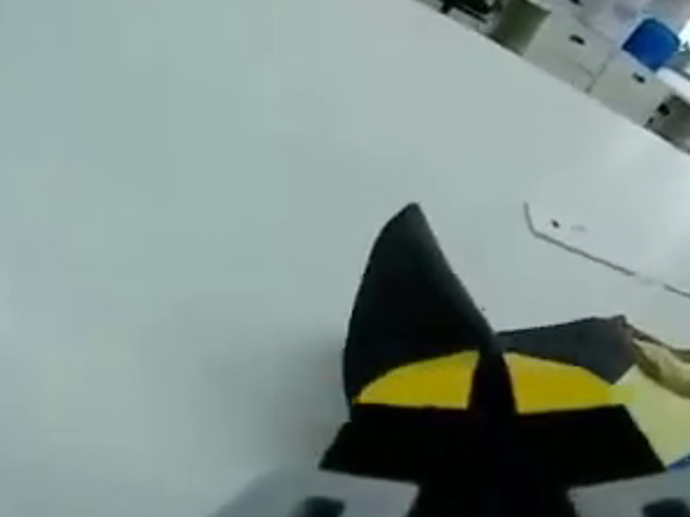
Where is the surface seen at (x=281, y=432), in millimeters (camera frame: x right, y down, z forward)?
(-34, 83, 222)

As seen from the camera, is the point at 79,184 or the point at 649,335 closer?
the point at 79,184

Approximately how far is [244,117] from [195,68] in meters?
0.074

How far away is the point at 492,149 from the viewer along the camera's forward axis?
51.9 cm

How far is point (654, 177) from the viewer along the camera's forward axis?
69.6cm

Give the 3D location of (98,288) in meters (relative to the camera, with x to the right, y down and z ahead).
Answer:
(-0.130, 0.022, 0.232)

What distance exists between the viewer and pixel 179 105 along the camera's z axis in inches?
14.02

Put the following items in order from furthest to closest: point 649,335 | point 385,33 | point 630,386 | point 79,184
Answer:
point 385,33 → point 649,335 → point 630,386 → point 79,184

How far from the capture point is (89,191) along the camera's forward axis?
267mm

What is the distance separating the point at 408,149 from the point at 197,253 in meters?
0.247

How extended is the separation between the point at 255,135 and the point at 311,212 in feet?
0.278

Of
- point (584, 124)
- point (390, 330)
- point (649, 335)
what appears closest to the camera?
point (390, 330)

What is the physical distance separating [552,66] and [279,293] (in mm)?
2297

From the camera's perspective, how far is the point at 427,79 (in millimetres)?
588

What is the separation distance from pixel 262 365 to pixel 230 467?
0.059 meters

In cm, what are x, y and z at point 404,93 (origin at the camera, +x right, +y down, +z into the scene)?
(6.4, -18.6, 53.0)

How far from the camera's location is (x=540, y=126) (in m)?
0.635

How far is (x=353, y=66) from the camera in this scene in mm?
532

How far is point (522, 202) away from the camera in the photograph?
0.461 meters

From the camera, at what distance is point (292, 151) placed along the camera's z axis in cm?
37.6

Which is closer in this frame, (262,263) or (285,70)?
(262,263)

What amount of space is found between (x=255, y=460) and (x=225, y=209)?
0.520ft

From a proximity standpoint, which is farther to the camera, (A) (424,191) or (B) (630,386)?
(A) (424,191)
